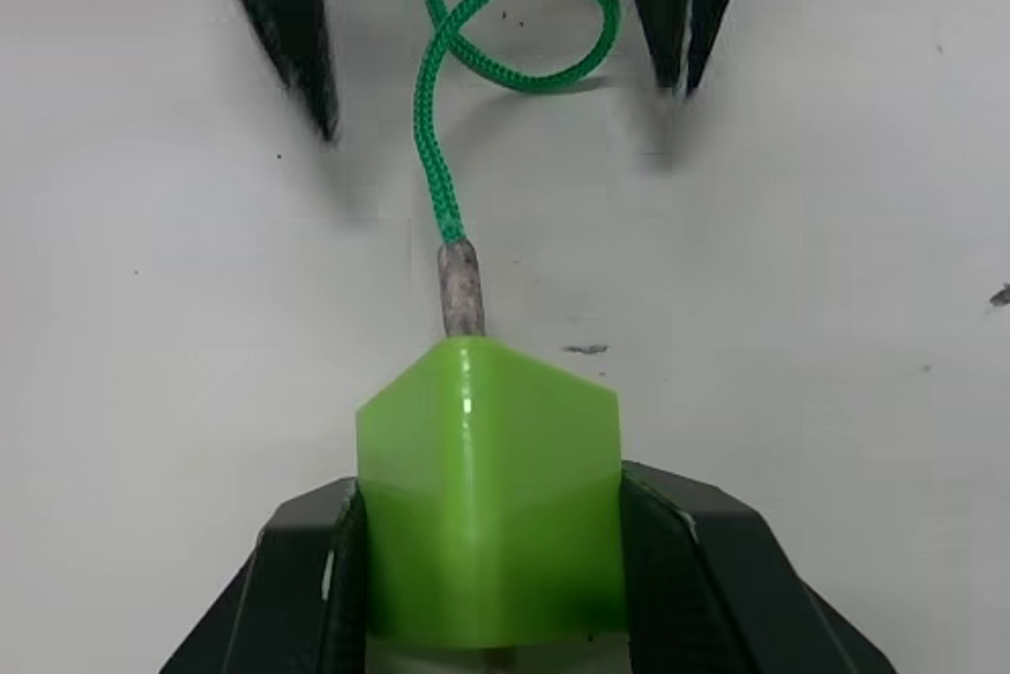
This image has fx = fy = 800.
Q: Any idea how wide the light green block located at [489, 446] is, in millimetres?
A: 29
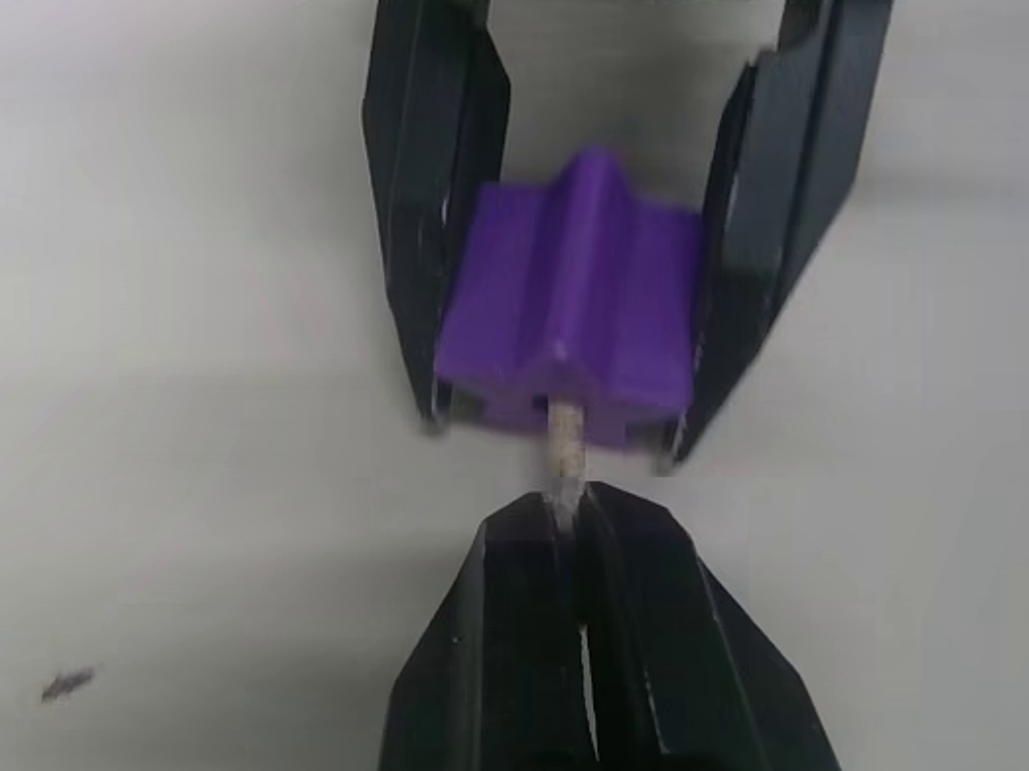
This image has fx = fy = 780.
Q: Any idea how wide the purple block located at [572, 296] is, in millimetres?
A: 30
